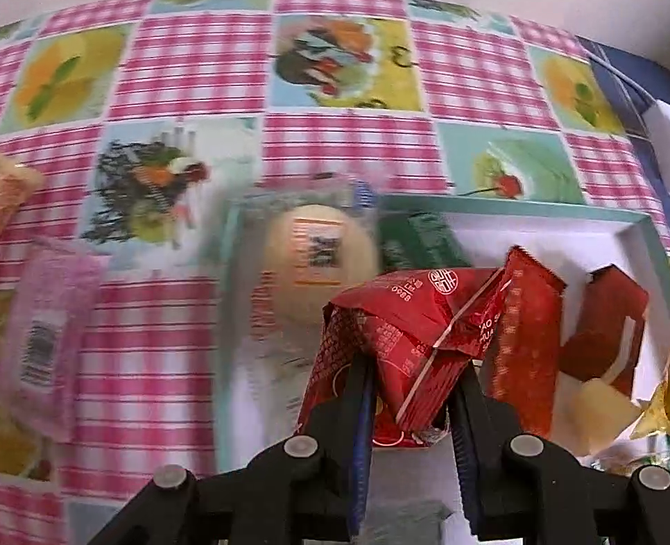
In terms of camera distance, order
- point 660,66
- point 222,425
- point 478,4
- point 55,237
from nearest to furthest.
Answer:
point 222,425 → point 55,237 → point 478,4 → point 660,66

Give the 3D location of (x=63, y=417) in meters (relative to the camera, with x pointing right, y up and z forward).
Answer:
(-0.155, -0.080, 0.193)

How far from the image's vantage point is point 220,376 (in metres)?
0.191

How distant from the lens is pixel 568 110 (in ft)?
1.100

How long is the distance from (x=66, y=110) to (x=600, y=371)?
423 mm

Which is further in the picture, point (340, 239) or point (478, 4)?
point (478, 4)

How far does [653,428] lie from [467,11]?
16.22 inches

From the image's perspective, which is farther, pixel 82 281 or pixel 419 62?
pixel 419 62

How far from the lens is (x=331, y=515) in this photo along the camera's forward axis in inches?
2.59

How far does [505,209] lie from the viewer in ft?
0.810

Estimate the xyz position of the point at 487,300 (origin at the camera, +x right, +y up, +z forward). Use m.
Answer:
(0.043, -0.008, 0.115)

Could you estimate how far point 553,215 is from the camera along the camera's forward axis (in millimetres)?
255

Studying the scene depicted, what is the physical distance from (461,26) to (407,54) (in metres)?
0.083

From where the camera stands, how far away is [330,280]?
0.191m

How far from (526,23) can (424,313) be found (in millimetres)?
433

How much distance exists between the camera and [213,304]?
231mm

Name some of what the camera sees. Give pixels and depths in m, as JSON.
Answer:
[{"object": "pink packet", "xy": [45, 336], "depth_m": 0.181}, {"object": "green packet", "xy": [419, 242], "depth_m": 0.225}, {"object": "round pale bun", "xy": [315, 260], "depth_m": 0.191}, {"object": "dark red packet", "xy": [607, 329], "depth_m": 0.214}, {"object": "crumpled red snack packet", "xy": [409, 329], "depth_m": 0.108}]

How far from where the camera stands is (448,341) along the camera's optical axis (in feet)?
0.350
